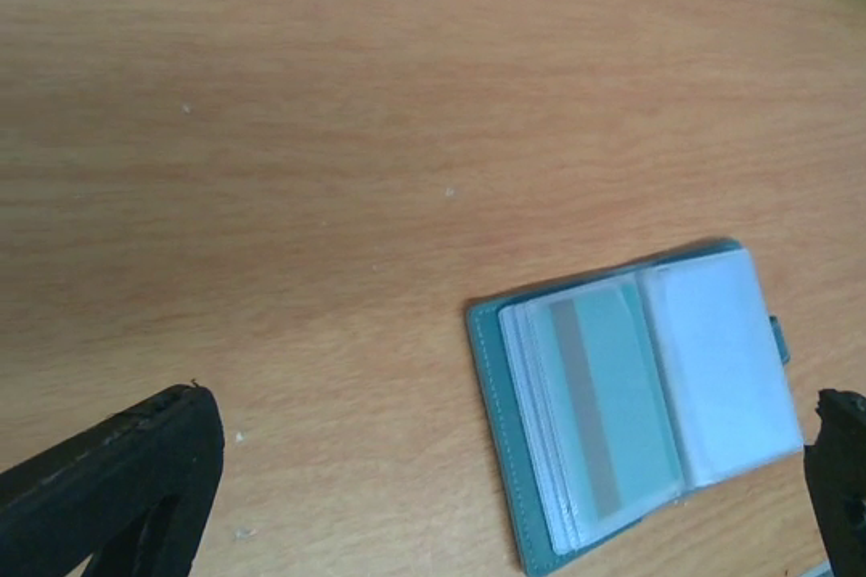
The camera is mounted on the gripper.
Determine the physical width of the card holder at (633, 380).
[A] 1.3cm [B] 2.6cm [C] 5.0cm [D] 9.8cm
D
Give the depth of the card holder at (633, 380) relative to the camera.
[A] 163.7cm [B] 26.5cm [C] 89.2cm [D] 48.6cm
B
